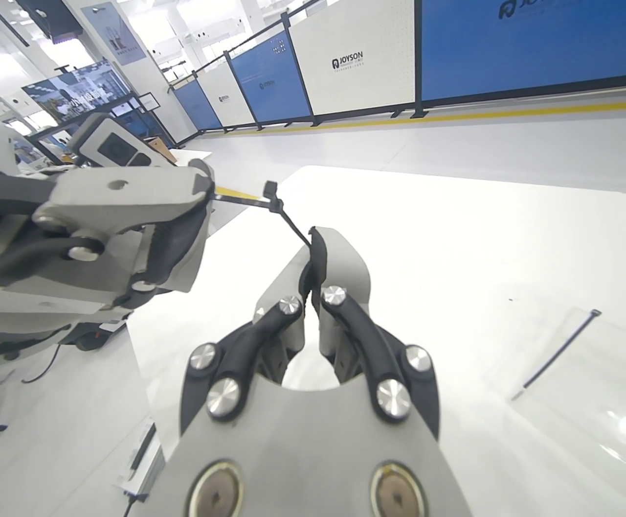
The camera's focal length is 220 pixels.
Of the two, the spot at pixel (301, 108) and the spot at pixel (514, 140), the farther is the spot at pixel (301, 108).
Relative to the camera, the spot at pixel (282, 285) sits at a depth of 95 millimeters.
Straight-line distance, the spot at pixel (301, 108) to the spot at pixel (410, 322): 3400 millimeters.
